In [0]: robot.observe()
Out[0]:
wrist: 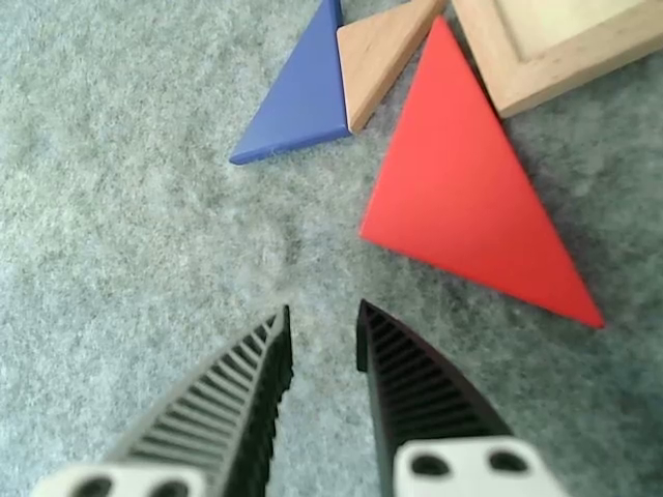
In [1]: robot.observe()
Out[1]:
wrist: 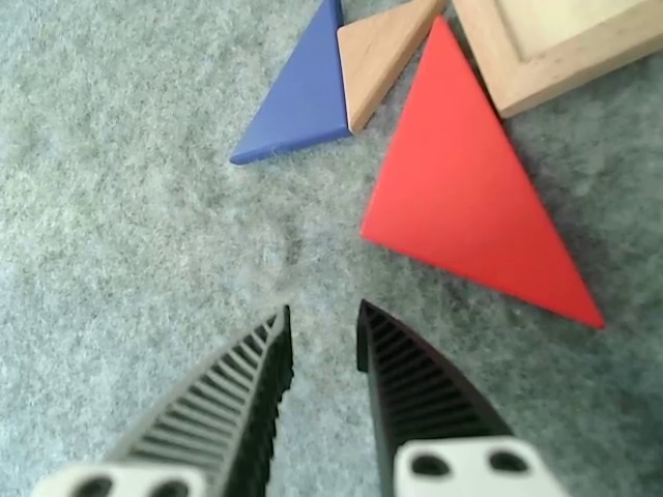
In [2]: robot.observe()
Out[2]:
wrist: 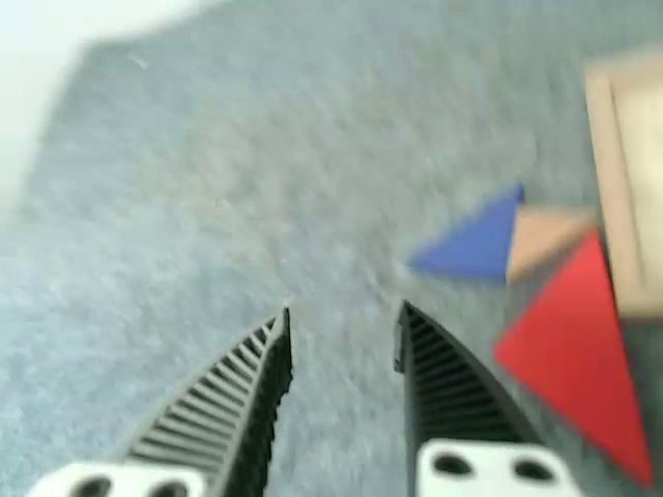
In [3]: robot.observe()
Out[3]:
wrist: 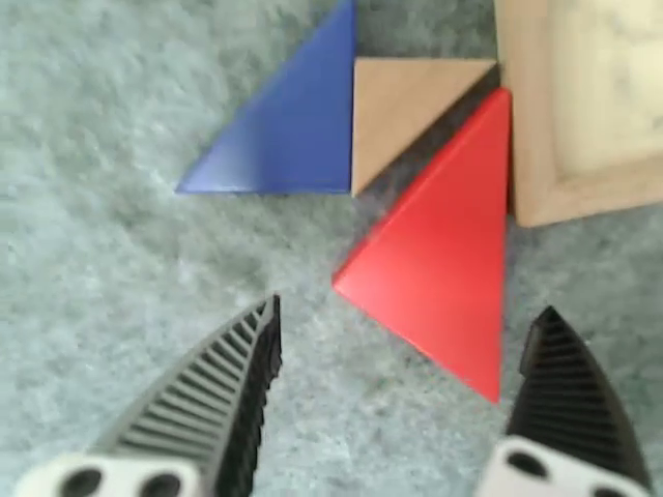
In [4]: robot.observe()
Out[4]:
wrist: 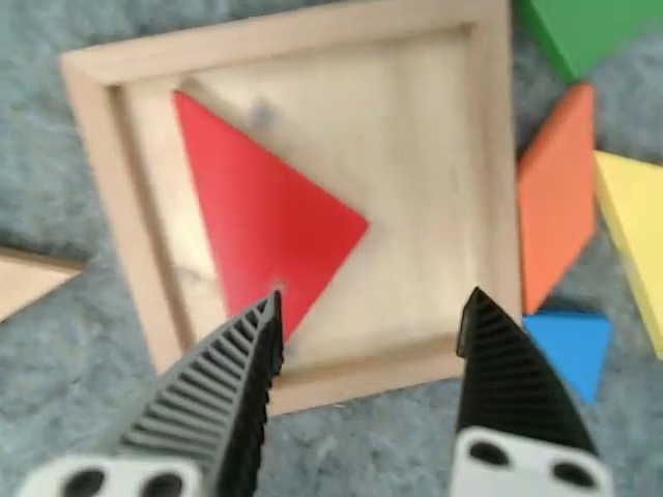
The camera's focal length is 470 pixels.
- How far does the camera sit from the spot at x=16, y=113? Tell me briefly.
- 12.7 cm.
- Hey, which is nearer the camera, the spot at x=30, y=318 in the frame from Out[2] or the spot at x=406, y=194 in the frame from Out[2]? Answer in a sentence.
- The spot at x=406, y=194 in the frame from Out[2] is closer to the camera.
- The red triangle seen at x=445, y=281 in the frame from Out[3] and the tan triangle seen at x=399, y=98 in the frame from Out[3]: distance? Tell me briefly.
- roughly 4.7 cm
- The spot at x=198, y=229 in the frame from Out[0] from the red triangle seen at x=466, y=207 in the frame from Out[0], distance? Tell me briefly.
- ~8.4 cm
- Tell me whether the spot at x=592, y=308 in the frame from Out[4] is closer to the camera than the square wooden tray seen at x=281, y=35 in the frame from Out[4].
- No
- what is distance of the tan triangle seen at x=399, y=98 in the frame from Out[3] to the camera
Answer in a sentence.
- Its depth is about 10.6 cm.
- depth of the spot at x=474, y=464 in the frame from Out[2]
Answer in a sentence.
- The depth is 7.0 cm.
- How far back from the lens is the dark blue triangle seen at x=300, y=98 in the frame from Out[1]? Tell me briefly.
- About 13.6 cm from the camera.
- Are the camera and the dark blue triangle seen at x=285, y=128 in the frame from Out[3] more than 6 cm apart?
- Yes
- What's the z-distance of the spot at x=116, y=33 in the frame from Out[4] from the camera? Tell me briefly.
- Approximately 12.0 cm.
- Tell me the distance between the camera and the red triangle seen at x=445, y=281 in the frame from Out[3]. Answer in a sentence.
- That's 12.2 cm.
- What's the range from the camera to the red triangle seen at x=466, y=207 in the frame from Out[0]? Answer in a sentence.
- That's 11.5 cm.
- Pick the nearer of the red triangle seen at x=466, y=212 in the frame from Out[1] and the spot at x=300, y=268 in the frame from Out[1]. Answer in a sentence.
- The red triangle seen at x=466, y=212 in the frame from Out[1] is the nearer one.
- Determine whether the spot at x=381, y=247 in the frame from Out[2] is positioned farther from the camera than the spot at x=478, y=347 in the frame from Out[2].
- Yes
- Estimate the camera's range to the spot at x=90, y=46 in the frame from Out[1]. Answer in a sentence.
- The depth is 18.3 cm.
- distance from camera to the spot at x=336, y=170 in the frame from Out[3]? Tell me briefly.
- Close to 11.3 cm.
